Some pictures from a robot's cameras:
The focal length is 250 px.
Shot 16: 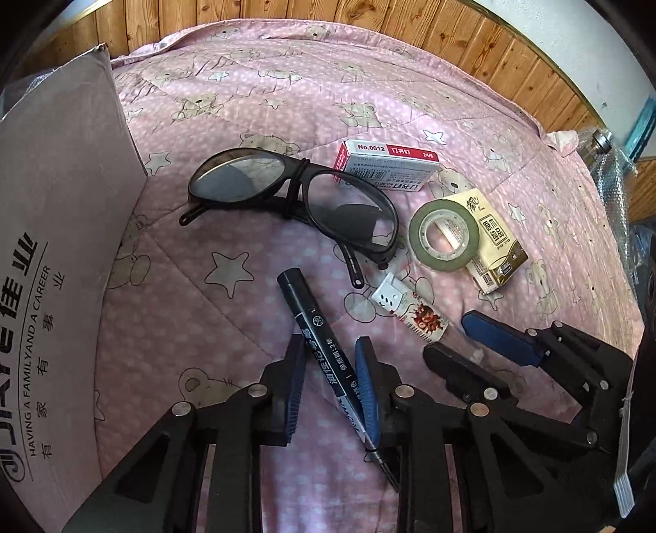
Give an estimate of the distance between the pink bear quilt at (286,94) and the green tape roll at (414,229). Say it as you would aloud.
twenty-one centimetres

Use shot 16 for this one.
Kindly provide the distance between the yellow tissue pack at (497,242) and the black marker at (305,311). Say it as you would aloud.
fourteen centimetres

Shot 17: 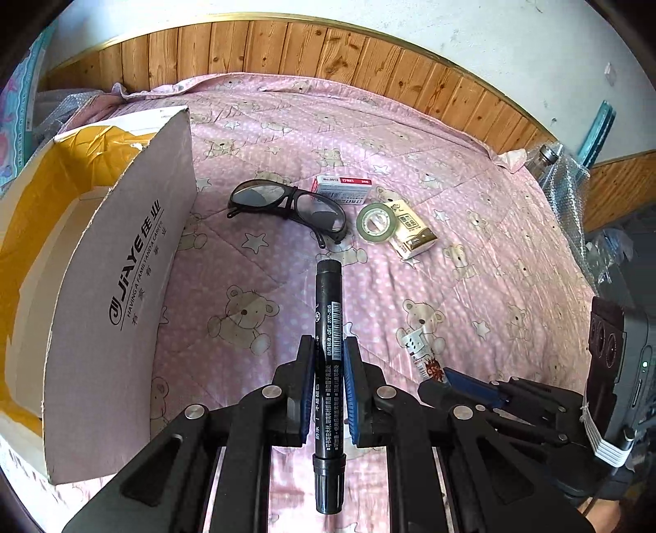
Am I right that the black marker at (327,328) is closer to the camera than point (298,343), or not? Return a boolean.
true

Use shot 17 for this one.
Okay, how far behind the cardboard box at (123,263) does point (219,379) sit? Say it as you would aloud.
five centimetres

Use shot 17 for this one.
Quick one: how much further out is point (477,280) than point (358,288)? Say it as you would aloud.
five centimetres

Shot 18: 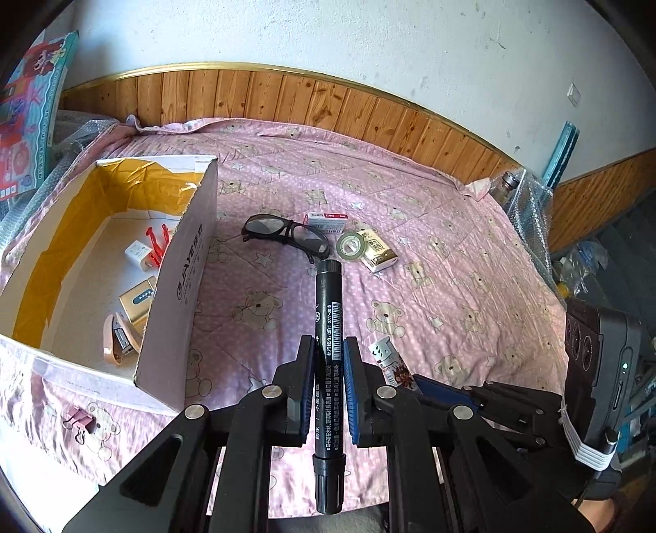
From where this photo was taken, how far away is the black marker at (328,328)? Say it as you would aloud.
twelve centimetres

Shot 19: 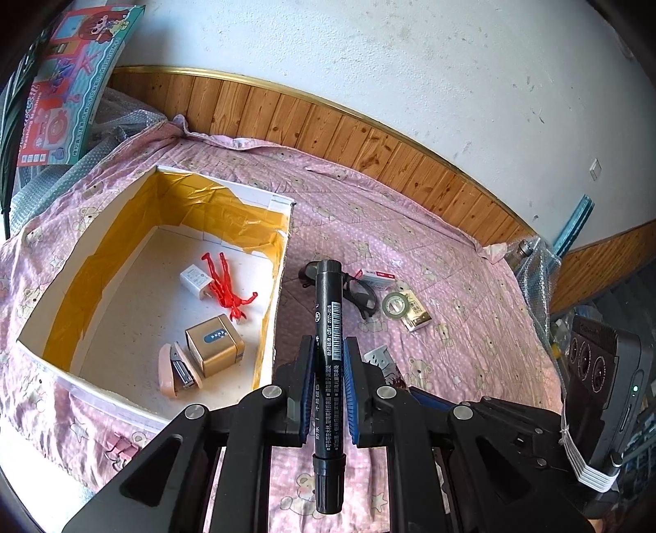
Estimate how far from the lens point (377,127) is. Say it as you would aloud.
sixty-two centimetres

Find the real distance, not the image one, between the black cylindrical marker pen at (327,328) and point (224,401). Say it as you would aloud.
twenty centimetres

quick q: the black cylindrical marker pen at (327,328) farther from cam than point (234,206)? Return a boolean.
false

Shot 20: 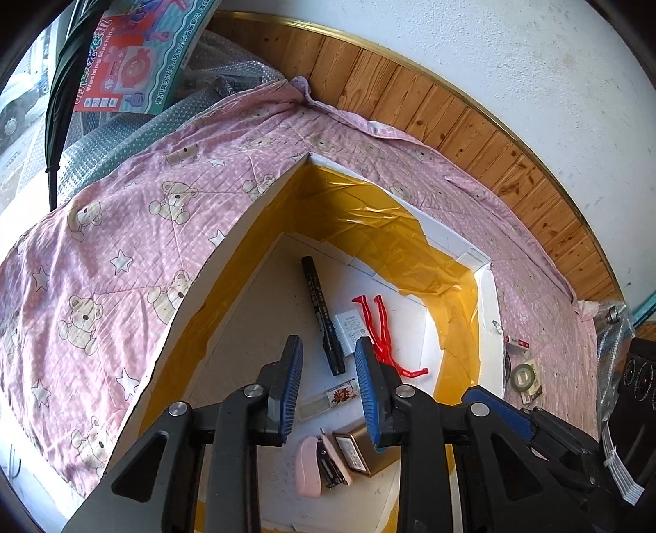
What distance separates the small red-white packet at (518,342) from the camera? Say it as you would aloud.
thirty-one centimetres

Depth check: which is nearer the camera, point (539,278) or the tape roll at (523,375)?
the tape roll at (523,375)

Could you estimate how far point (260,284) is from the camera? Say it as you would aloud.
twenty-six centimetres

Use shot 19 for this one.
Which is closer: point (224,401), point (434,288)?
point (224,401)

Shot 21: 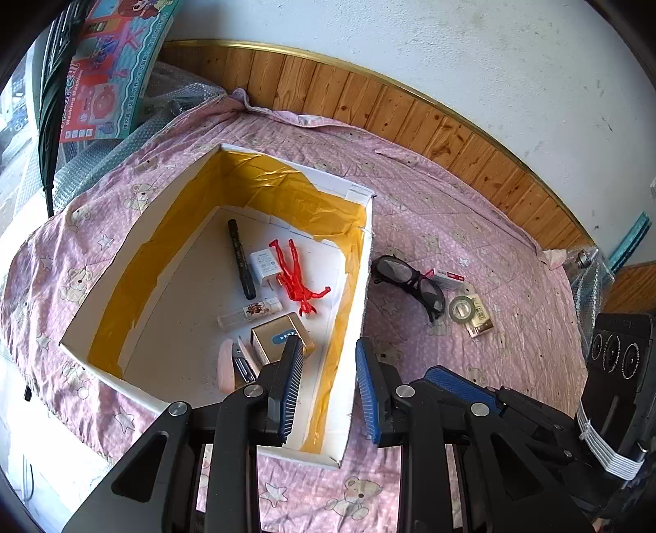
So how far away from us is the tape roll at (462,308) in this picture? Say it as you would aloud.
thirty-nine centimetres

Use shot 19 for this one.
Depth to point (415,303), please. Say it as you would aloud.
forty-five centimetres

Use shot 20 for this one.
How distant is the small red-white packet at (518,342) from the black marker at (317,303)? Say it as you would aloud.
thirty-three centimetres

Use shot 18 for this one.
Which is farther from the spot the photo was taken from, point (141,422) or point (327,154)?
point (327,154)

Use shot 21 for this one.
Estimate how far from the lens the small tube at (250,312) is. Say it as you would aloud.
twenty-nine centimetres

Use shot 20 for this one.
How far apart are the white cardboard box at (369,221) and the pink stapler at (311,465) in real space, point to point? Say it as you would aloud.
twenty-four centimetres

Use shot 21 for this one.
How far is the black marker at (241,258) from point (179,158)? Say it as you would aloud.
thirty-one centimetres

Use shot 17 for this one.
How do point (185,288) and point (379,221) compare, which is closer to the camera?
point (185,288)

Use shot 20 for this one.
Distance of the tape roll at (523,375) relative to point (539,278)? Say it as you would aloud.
forty-one centimetres

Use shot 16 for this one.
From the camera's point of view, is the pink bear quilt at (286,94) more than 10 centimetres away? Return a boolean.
true

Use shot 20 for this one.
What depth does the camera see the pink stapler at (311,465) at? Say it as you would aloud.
sixteen centimetres

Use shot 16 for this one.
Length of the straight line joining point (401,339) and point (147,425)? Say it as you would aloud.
fifteen centimetres

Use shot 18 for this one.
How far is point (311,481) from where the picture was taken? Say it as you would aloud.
nineteen centimetres

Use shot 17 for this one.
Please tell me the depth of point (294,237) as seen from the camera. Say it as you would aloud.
twenty-seven centimetres

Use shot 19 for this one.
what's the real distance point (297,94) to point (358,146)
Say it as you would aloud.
twenty-four centimetres

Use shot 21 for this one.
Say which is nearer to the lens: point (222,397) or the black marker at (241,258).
point (222,397)

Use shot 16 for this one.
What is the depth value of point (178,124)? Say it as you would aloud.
eighteen centimetres

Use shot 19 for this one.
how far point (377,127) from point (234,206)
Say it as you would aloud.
fifty-one centimetres

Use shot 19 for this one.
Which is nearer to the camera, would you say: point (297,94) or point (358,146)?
point (297,94)

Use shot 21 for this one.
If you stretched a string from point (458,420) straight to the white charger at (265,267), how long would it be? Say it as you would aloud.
twenty-eight centimetres

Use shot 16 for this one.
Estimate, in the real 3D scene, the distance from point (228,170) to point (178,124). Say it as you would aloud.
twelve centimetres

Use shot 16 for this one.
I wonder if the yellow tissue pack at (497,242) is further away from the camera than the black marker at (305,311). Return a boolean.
true

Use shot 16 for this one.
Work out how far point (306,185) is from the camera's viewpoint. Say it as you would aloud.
fourteen centimetres

